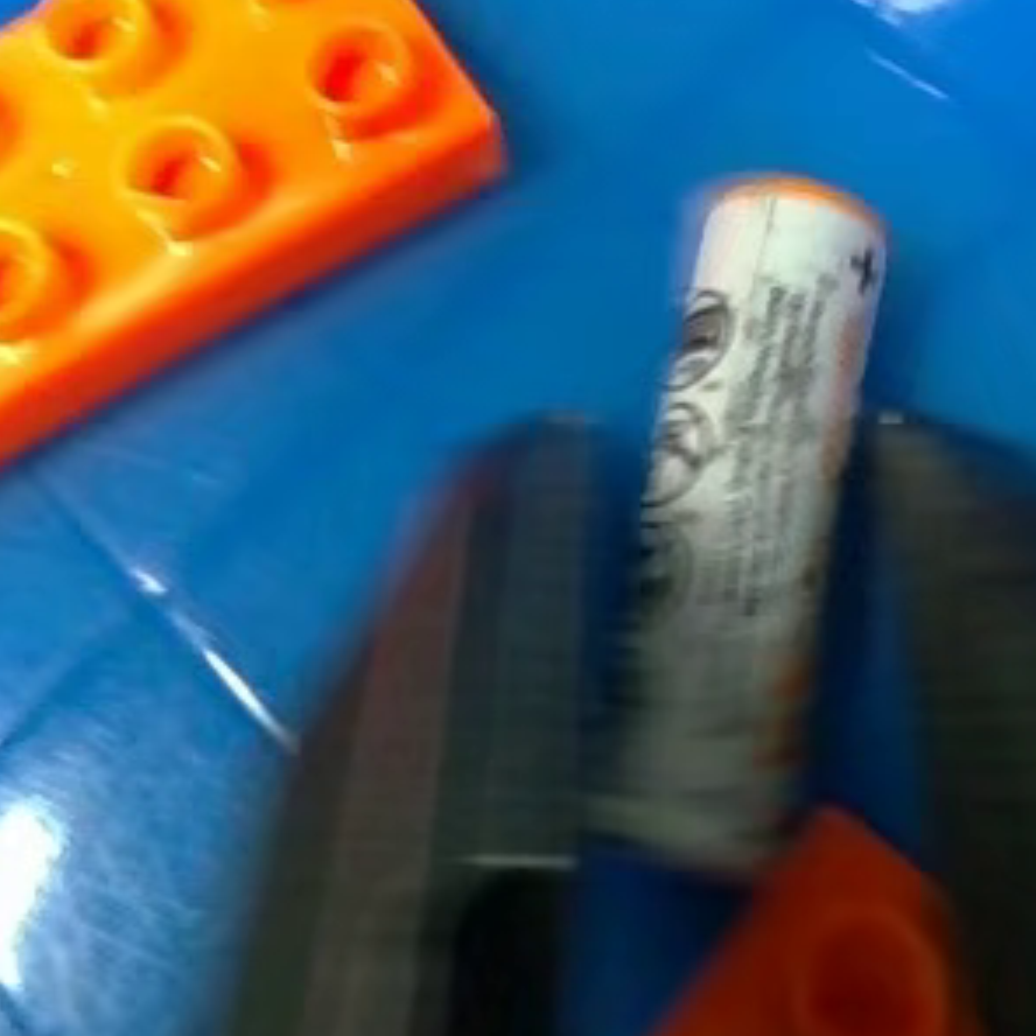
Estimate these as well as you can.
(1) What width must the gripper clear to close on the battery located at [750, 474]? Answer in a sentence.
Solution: The span of the battery located at [750, 474] from edge to edge is 1.3 cm.
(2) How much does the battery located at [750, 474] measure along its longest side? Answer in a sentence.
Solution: The estimate for the length of the battery located at [750, 474] is 4.9 cm.
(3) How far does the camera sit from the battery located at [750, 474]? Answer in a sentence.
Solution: The z-distance from the camera to the battery located at [750, 474] is 9.7 cm.
